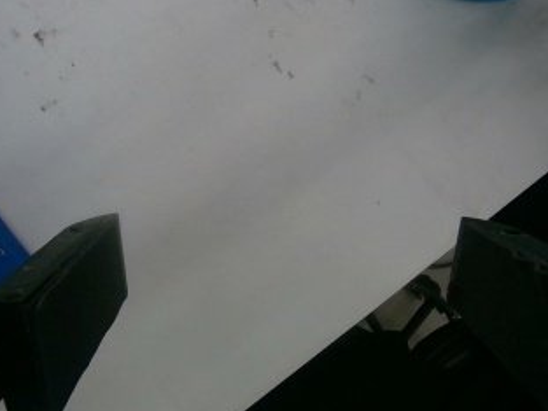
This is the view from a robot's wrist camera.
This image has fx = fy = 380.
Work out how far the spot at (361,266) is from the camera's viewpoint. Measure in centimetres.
24.9 centimetres
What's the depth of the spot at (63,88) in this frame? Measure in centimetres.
21.8 centimetres
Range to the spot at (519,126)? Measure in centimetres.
26.7 centimetres
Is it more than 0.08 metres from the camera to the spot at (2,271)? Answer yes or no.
yes
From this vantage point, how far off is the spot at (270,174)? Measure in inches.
9.4 inches
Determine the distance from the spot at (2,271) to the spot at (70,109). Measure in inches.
3.9 inches
